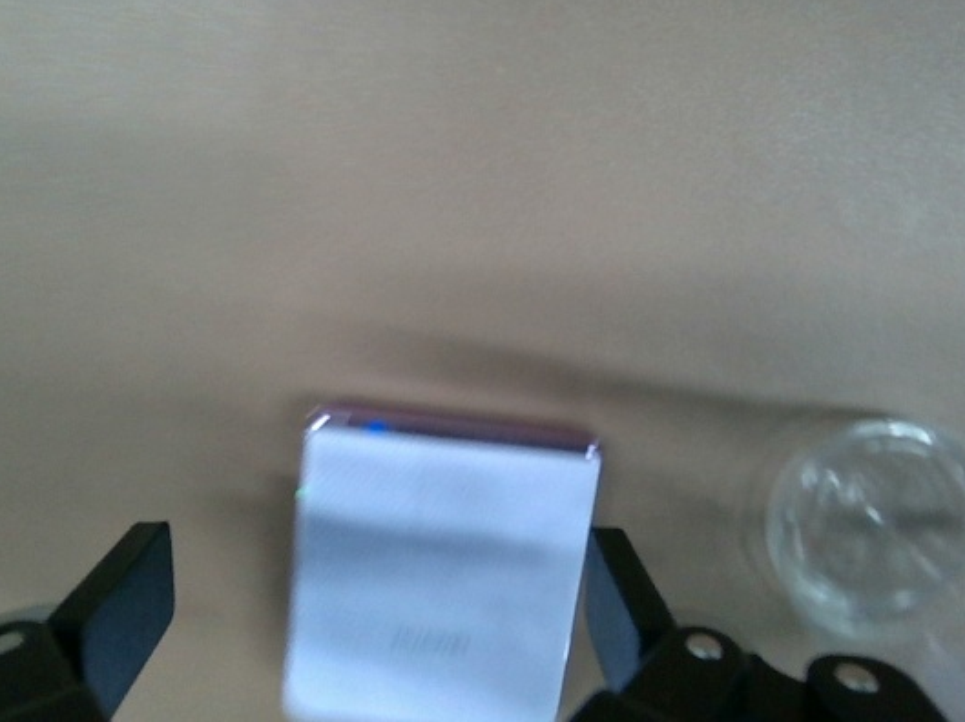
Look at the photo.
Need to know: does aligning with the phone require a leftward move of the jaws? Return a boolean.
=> False
